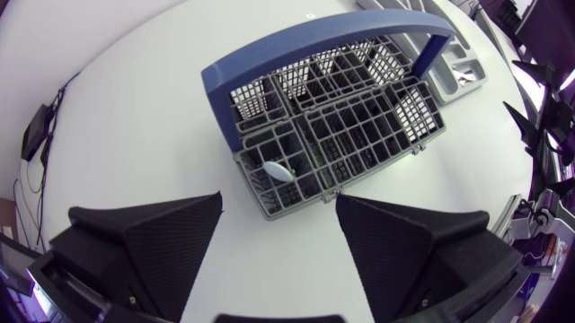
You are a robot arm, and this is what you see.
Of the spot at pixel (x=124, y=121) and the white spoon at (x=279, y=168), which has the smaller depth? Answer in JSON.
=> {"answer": "white spoon at (x=279, y=168)"}
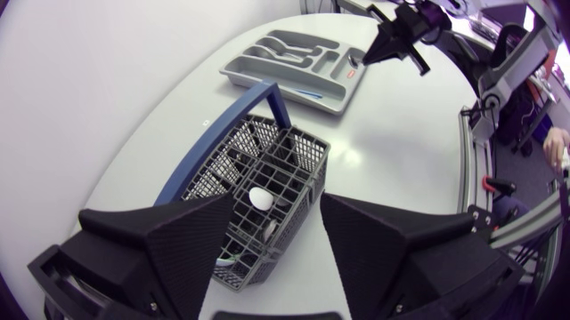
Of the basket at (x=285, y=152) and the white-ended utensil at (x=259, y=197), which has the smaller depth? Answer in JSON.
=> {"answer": "white-ended utensil"}
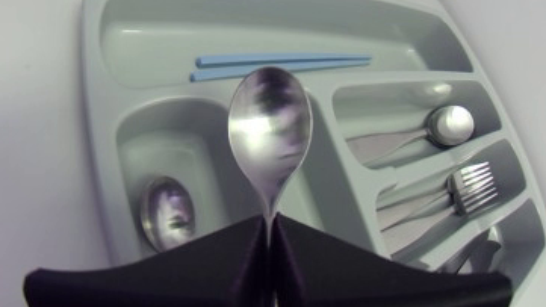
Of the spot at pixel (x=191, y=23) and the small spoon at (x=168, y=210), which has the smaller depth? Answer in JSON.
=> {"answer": "small spoon at (x=168, y=210)"}
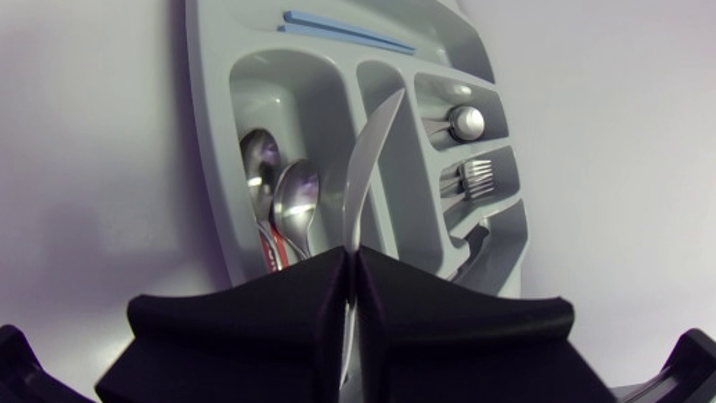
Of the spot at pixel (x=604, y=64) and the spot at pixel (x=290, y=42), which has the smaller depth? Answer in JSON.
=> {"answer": "spot at pixel (x=290, y=42)"}
